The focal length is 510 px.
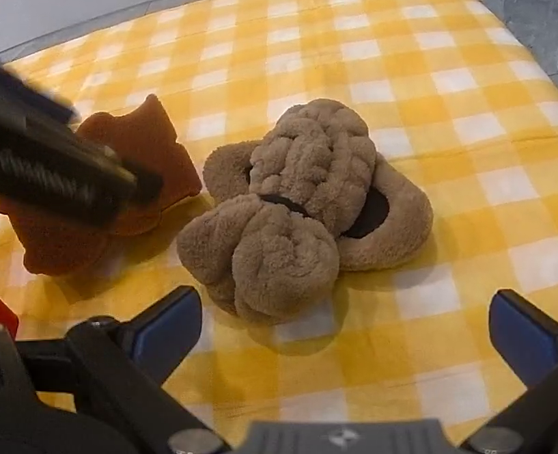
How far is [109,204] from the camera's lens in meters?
0.149

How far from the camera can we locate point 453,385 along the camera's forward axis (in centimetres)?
19.2

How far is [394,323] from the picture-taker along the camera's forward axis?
21.7 cm

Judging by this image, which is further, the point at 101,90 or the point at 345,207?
the point at 101,90

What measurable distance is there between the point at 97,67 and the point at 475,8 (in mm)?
346

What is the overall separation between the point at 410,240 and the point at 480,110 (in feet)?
0.417

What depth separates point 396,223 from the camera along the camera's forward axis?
0.218m

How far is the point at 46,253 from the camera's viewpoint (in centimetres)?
24.8

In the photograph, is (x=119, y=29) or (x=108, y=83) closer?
(x=108, y=83)

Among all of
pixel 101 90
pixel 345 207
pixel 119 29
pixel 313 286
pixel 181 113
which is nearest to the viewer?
pixel 313 286

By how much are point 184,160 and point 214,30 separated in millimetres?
221

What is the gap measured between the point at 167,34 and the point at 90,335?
0.423 metres

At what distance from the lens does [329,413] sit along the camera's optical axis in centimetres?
19.9

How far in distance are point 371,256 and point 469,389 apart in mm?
71

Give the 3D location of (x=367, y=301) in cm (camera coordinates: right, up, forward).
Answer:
(3.9, -3.4, 22.7)

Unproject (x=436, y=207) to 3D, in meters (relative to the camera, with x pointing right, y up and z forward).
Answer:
(0.080, 0.009, 0.252)

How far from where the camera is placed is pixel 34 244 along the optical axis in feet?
0.806

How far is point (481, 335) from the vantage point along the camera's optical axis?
0.202m

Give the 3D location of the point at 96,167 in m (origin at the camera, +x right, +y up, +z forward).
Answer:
(-0.054, 0.016, 0.142)

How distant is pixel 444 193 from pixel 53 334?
0.734ft

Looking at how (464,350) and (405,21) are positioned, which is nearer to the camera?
(464,350)

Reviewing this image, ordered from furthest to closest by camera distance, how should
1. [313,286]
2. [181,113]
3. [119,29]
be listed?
[119,29]
[181,113]
[313,286]

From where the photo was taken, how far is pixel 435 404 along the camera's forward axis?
18.9cm
